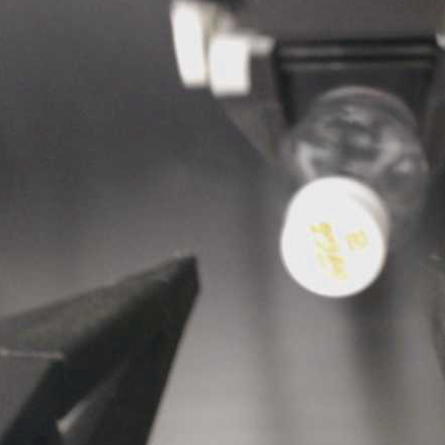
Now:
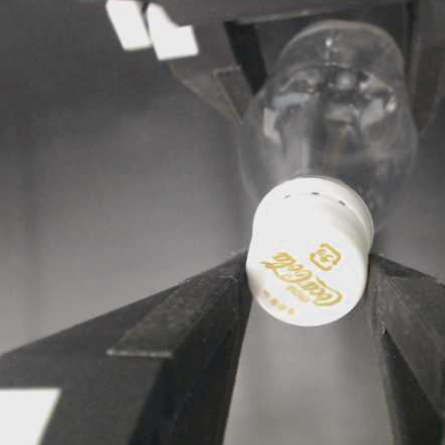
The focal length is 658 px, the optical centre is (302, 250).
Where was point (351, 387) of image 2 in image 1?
[335, 437]
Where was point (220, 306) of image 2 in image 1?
on the gripper
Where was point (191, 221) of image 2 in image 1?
[204, 260]
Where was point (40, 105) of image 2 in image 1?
[83, 142]
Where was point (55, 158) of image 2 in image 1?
[87, 190]
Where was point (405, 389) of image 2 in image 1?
on the gripper
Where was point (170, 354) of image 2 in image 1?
on the gripper
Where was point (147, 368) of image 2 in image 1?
on the gripper
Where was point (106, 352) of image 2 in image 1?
on the gripper
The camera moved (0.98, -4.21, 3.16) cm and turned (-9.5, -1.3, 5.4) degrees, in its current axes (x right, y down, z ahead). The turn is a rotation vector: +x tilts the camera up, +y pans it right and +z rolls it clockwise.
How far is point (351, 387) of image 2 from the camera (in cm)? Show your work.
In image 1: (335, 437)
Lens distortion: small
Corrected for the turn = (335, 437) rotated by (9.5, 1.3, -5.4) degrees = (361, 319)
Parallax in y = 319 - 387 = -68 px
Pixels from centre = 319 - 250 = 69 px
Depth = (focal length * move down - pixels from centre * move ahead) / parallax = (658 * (-4.21) - 69 * 3.16) / (-68) = (-2770.18 - 218.04) / (-68) = -2988.22 / (-68) = 43.9 cm
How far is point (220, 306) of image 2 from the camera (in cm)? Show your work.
In image 1: it moves with the camera, so can't triangulate
Estimated depth ≈ 12.7 cm
